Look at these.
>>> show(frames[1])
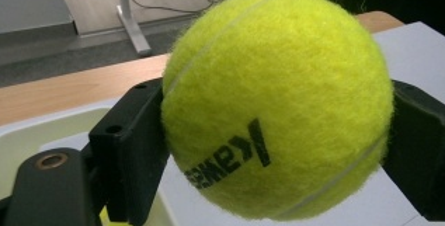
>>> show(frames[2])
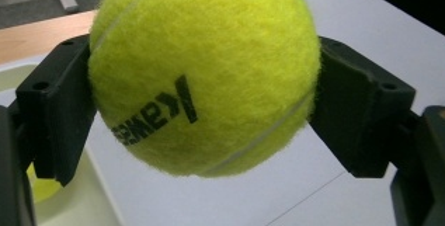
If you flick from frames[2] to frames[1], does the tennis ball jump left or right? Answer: Right
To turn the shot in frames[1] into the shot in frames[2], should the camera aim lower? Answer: Yes
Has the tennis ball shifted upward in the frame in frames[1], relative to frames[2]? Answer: No
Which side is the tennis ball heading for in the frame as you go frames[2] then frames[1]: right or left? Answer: Right
